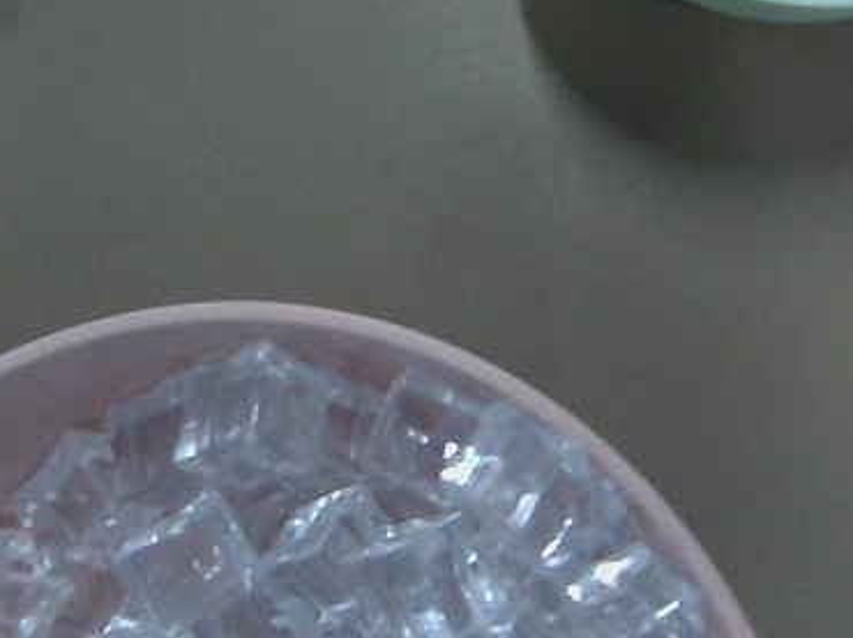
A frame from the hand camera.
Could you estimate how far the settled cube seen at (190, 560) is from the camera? roughly 21.7 cm
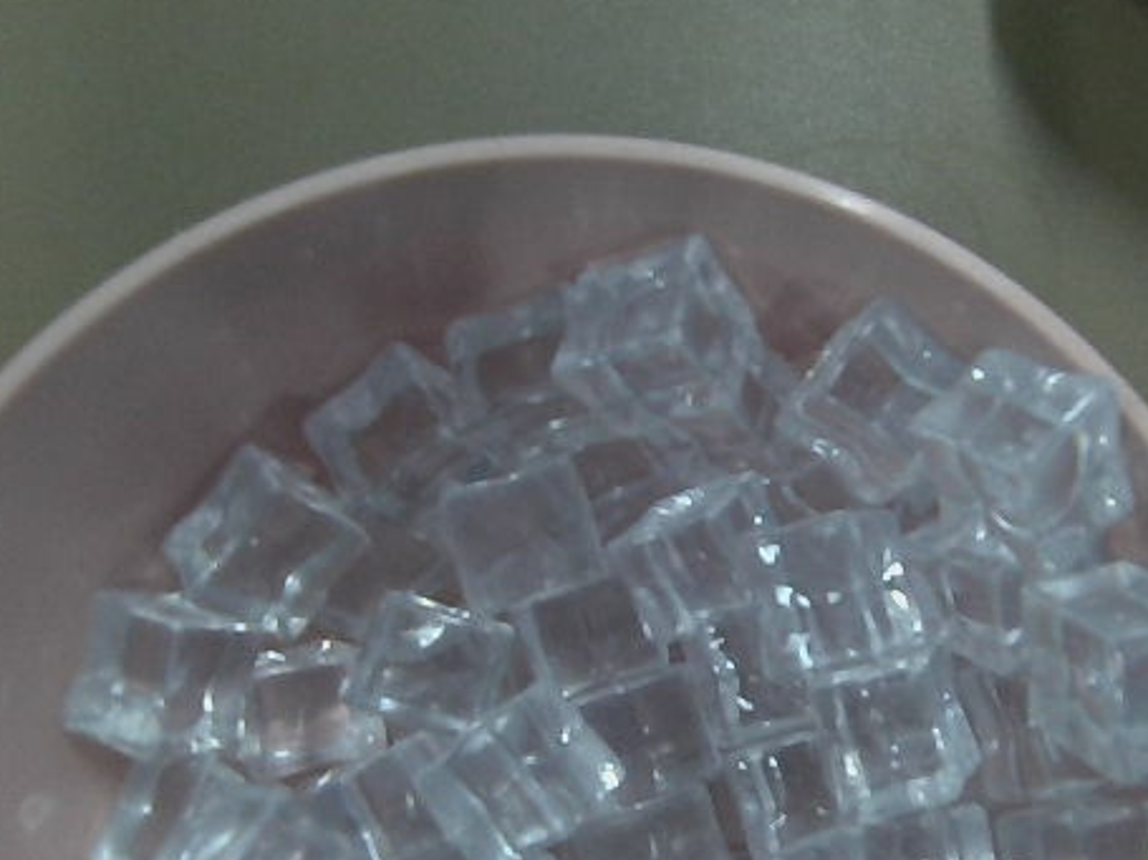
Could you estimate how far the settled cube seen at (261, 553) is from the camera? roughly 19.7 cm
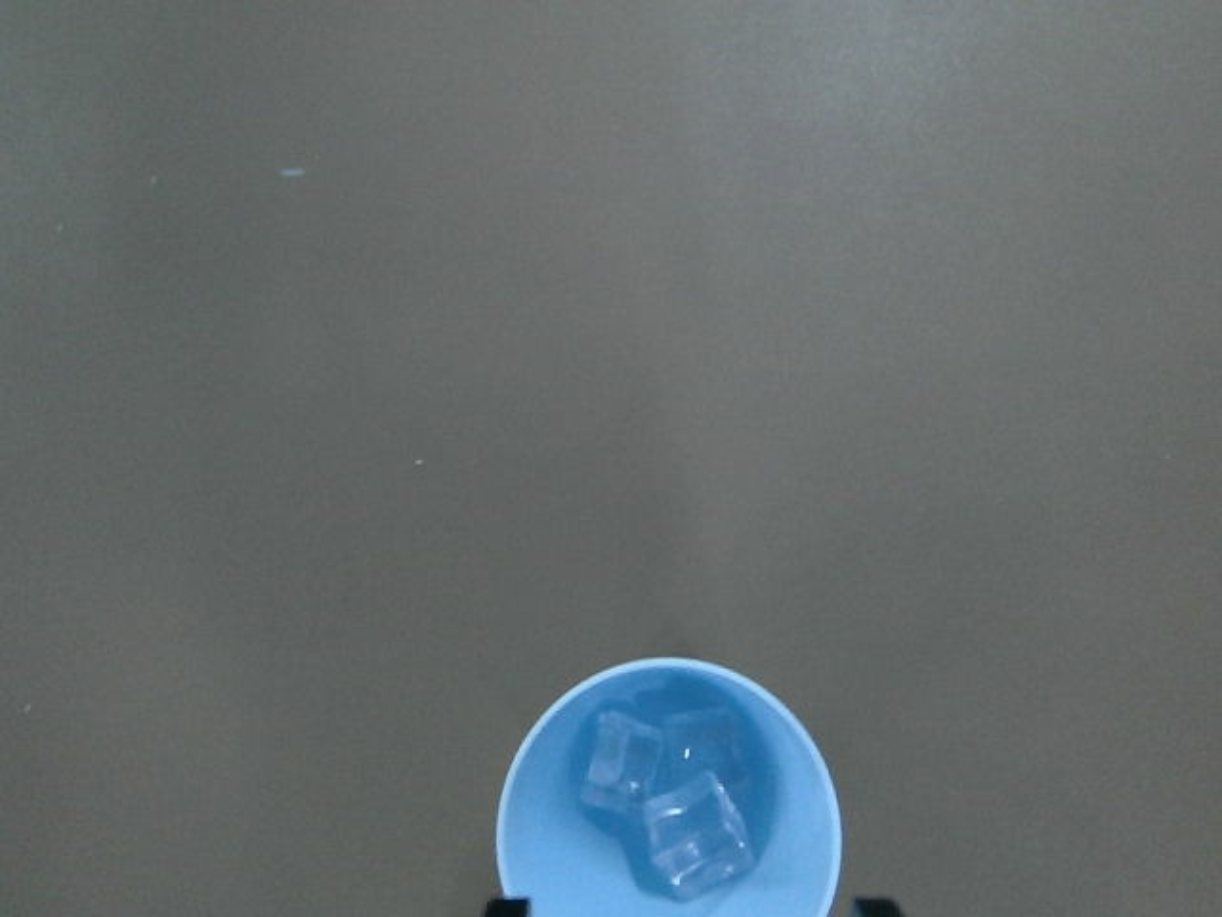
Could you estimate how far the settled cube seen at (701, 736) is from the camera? roughly 26.6 cm
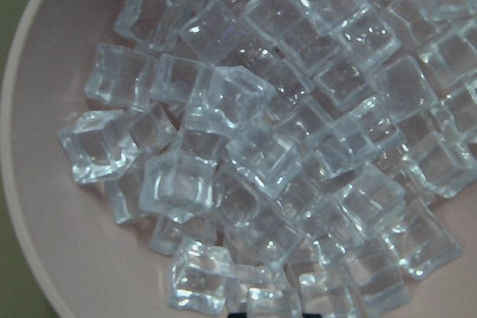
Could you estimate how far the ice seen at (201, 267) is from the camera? roughly 16.7 cm
